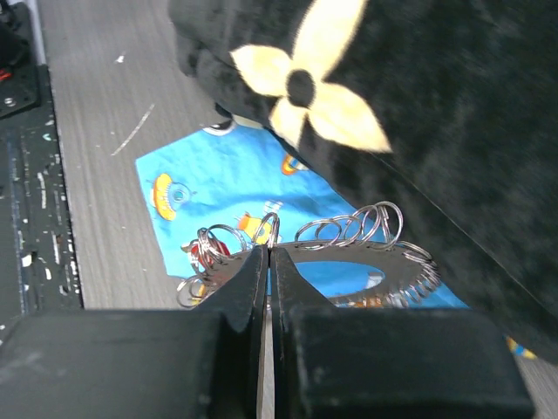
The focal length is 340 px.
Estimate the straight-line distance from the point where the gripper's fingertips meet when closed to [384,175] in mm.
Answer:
107

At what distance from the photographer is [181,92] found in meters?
0.41

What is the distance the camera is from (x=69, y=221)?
1.251 ft

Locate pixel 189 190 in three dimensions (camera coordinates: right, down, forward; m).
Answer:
(-0.089, -0.024, 0.360)

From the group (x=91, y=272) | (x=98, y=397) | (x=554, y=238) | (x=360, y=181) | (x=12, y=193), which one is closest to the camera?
(x=98, y=397)

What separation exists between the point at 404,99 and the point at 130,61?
1.285ft

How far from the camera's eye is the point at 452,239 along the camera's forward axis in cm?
19.6

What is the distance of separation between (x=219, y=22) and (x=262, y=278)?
0.24 meters

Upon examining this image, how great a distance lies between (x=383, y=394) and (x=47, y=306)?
41.2 cm

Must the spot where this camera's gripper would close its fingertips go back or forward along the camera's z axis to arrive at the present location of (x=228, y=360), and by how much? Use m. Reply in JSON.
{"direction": "back", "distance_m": 0.098}

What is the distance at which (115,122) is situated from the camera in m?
0.42

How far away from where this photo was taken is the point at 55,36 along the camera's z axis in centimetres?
48.5

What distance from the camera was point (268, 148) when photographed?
0.36 meters

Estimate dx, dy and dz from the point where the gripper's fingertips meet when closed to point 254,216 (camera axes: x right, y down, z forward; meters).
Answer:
(-0.016, -0.015, 0.163)

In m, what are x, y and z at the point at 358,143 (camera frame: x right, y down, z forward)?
(0.055, -0.045, 0.222)

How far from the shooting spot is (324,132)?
236 millimetres

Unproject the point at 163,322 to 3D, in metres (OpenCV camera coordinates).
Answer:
(-0.011, 0.011, 0.034)

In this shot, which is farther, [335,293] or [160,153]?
[160,153]

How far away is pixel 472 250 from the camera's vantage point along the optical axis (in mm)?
189

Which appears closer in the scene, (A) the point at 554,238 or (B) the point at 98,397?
(B) the point at 98,397

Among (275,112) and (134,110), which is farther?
(134,110)

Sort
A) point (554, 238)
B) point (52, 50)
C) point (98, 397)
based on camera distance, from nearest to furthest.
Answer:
point (98, 397) → point (554, 238) → point (52, 50)

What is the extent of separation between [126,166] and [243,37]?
215 mm

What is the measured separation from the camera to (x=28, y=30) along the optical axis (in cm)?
49.3

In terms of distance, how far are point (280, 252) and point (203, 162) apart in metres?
0.26

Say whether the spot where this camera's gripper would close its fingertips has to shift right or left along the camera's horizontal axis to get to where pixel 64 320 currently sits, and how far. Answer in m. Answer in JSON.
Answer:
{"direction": "left", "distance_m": 0.019}

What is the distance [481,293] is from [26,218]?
0.45 meters
